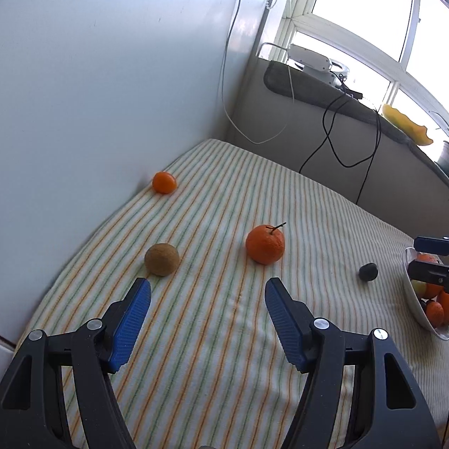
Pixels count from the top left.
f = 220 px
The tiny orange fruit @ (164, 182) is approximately 3 centimetres in width.
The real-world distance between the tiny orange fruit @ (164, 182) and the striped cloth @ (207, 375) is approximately 19 centimetres.
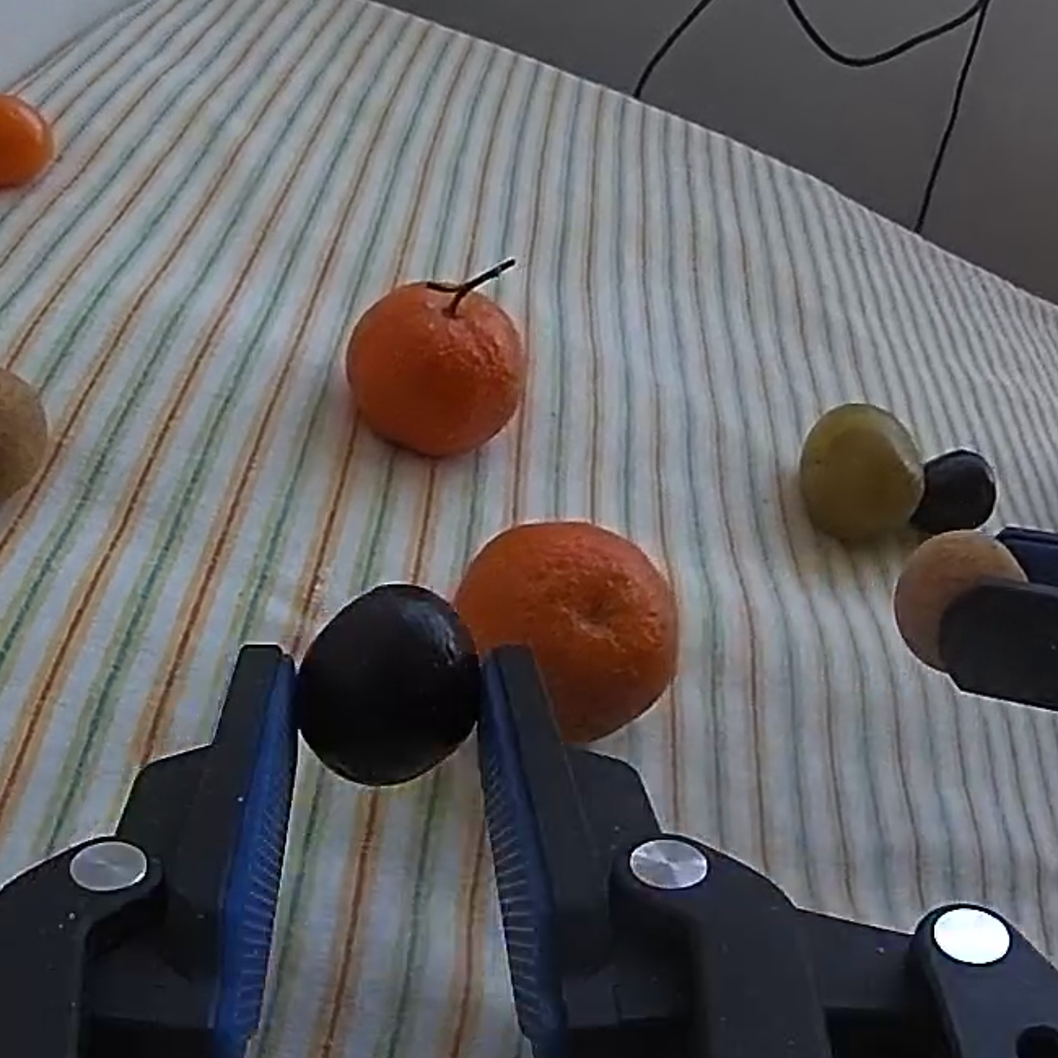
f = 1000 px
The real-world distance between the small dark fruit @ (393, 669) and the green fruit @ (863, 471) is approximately 16 centimetres.
